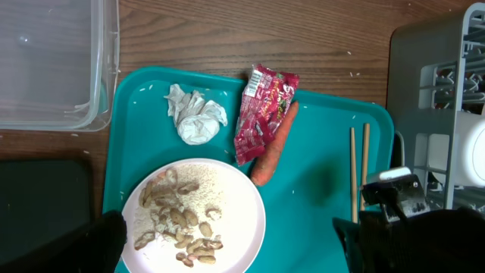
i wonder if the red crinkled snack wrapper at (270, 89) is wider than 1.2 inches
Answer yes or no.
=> yes
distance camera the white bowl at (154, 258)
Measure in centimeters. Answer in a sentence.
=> Measured from the camera, the white bowl at (154, 258) is 32 centimeters away.
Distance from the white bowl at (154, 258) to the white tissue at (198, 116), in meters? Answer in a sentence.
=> From the white tissue at (198, 116) to the white bowl at (154, 258) it is 0.19 meters.
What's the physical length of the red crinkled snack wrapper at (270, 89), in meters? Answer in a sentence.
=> Based on the photo, the length of the red crinkled snack wrapper at (270, 89) is estimated at 0.13 meters.
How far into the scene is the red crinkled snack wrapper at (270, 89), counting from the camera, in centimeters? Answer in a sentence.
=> The red crinkled snack wrapper at (270, 89) sits 32 centimeters from the camera.
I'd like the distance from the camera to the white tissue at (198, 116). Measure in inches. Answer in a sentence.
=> The distance between the lens and the white tissue at (198, 116) is 12 inches.
